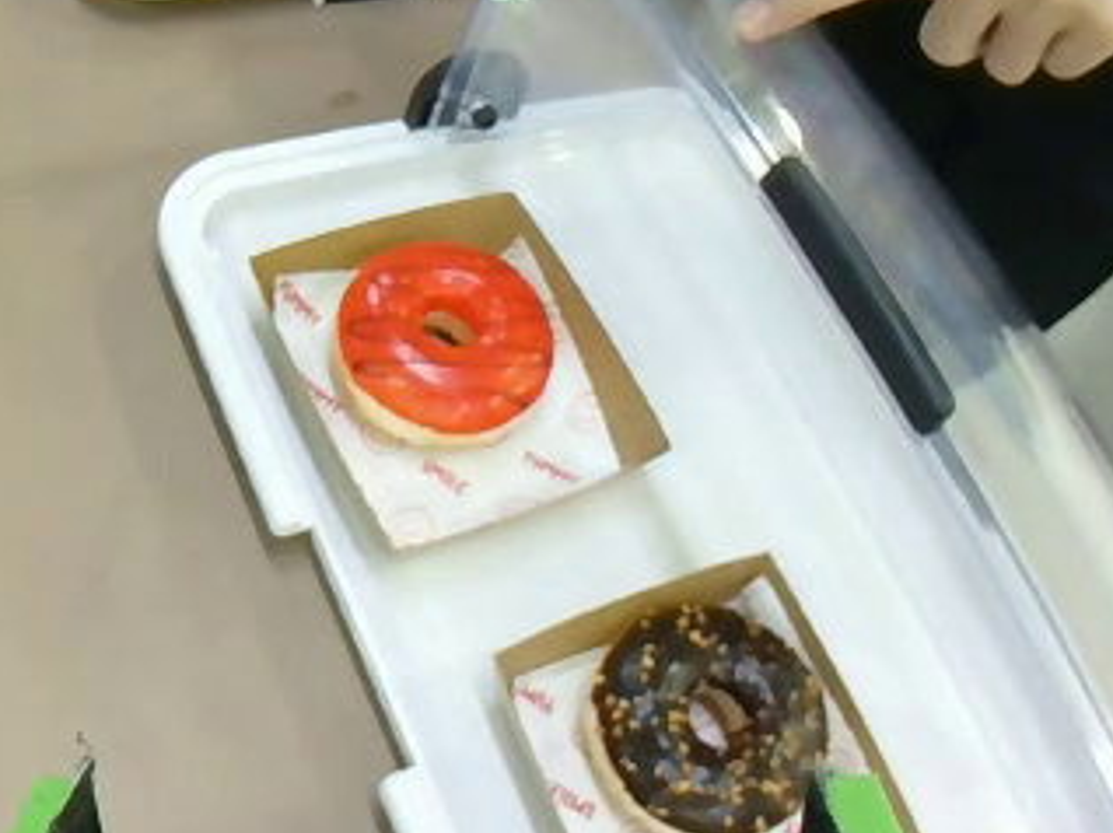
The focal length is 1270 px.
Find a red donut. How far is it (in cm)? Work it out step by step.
Position in the image: (442, 327)
Edge pixels: (337, 343), (551, 343)
Apparent span = 551 - 337 = 214 px
True span ≈ 8.7 cm
Distance = focal length · true span / apparent span = 1270 · 8.7 / 214 = 51.6 cm
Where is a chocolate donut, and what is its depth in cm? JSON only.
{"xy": [708, 736], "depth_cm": 44.8}
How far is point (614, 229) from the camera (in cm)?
59.4
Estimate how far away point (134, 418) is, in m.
0.500
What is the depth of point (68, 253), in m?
0.531
